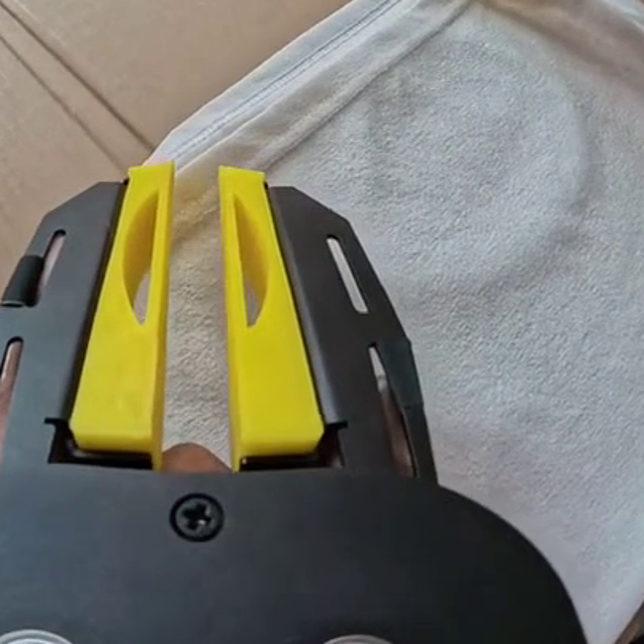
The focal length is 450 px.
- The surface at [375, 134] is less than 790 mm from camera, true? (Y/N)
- Y.
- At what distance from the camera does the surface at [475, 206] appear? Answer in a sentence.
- From the lens, the surface at [475, 206] is about 327 mm away.
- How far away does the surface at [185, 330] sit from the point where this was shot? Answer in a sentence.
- The z-distance from the camera to the surface at [185, 330] is 266 mm.
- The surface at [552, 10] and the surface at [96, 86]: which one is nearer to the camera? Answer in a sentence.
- Weighing the surface at [552, 10] against the surface at [96, 86] for camera distance, the nearer is the surface at [96, 86].
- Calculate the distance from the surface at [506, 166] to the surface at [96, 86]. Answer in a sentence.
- Measured point to point, the surface at [506, 166] and the surface at [96, 86] are 354 mm apart.
